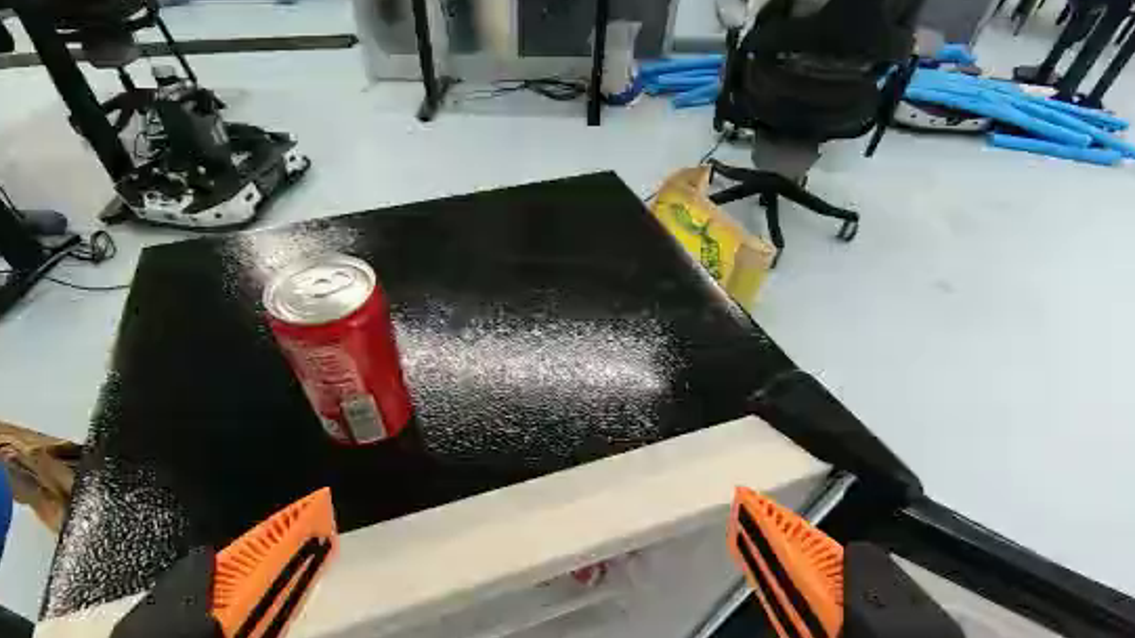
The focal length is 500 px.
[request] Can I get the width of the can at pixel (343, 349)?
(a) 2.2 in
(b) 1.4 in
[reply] (a) 2.2 in
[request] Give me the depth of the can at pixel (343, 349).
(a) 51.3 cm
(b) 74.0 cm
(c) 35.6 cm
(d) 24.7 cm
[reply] (d) 24.7 cm
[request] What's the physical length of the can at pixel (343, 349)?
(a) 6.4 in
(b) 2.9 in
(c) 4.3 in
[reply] (c) 4.3 in
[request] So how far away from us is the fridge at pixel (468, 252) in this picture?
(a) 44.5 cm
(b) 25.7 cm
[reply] (a) 44.5 cm
